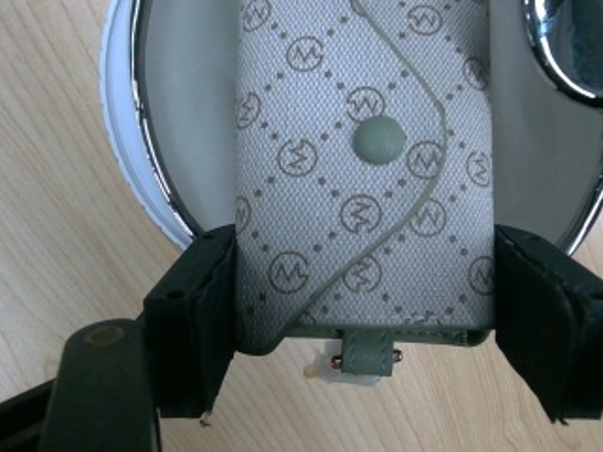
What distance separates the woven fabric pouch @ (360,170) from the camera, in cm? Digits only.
8.2
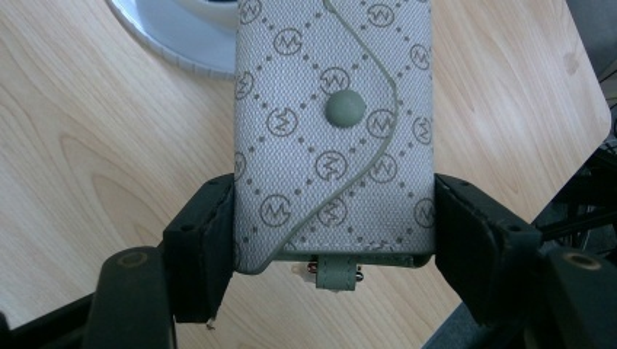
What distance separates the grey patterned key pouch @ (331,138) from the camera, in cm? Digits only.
8.3
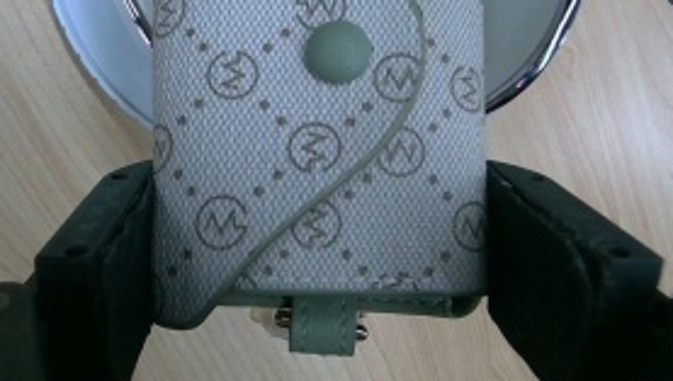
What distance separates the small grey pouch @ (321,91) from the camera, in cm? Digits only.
8.3
